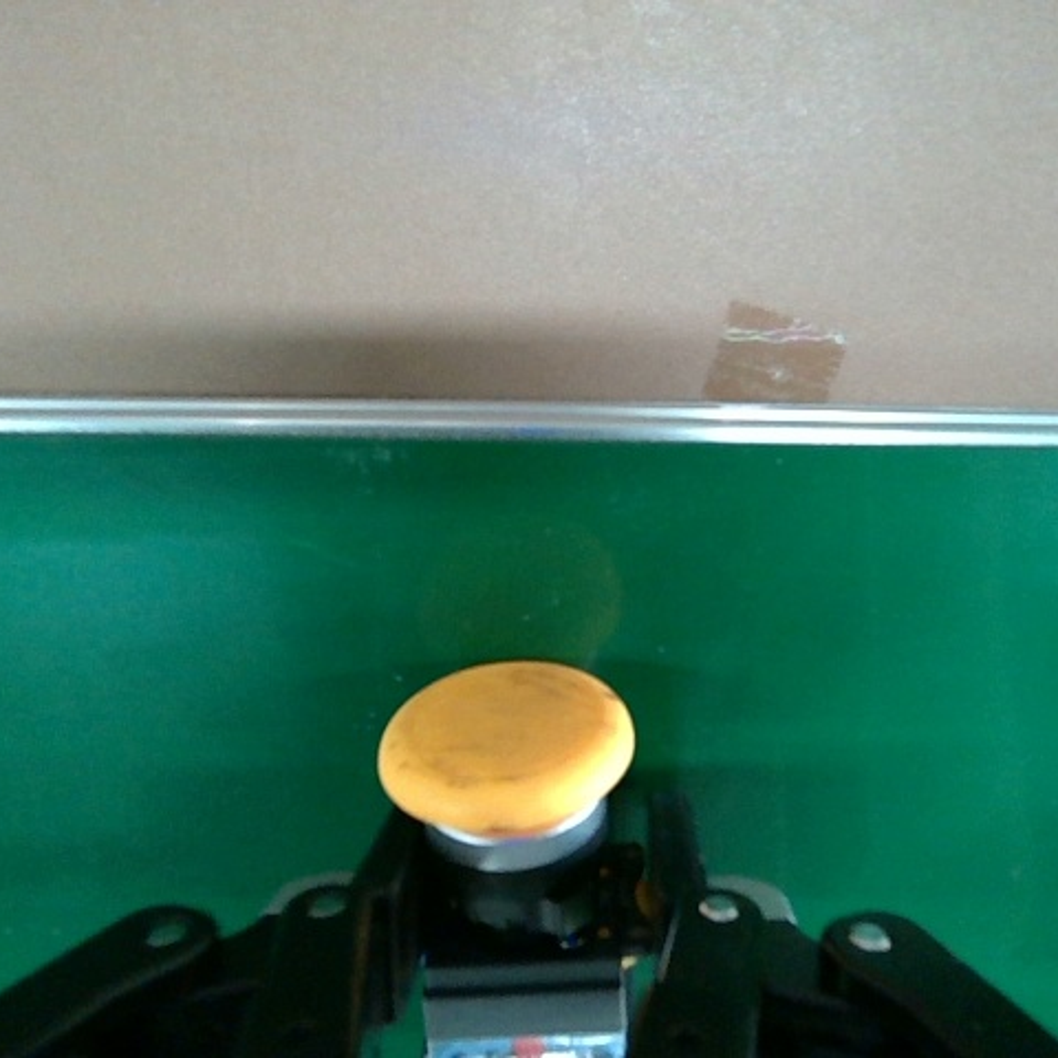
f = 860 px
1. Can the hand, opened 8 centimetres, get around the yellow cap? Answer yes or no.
yes
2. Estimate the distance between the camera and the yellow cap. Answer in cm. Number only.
13.4
